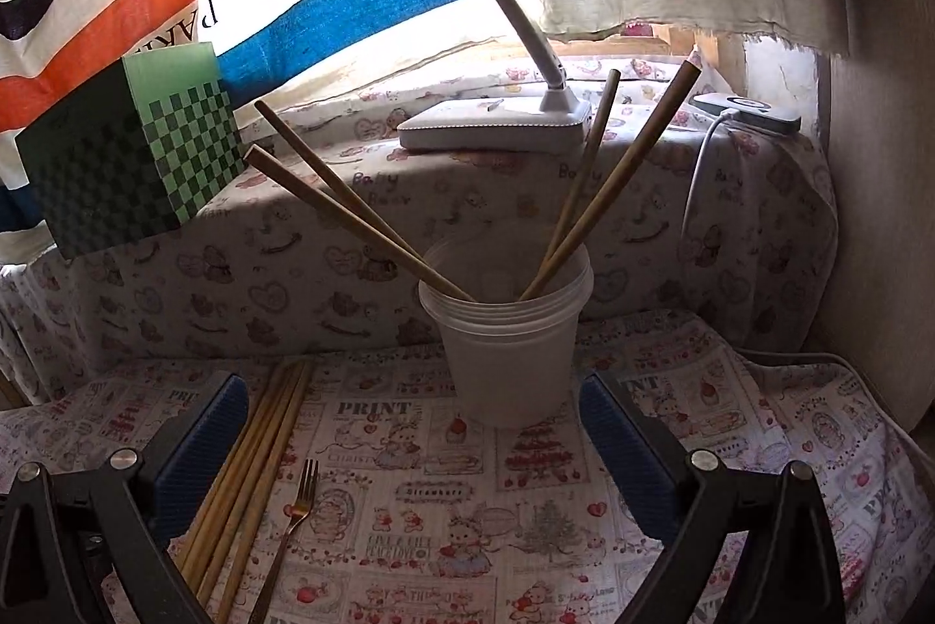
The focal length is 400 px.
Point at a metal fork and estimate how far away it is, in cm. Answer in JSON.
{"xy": [308, 481], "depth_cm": 21.8}
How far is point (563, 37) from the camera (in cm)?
21.0
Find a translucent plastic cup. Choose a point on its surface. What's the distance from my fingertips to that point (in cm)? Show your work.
Where the fingertips would meet: pixel (417, 368), depth ≈ 12.9 cm
Translucent plastic cup: pixel (510, 352), depth ≈ 19.4 cm
Ahead = object depth - fingertip depth = 19.4 - 12.9 = 6.5 cm
Right of the fingertips ≈ 4.7 cm
Down from the fingertips ≈ 1.1 cm
Straight-line distance = √(ahead² + right² + down²) = √(6.5² + 4.7² + 1.1²) = 8.1 cm
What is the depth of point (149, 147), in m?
0.220
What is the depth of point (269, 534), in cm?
18.4
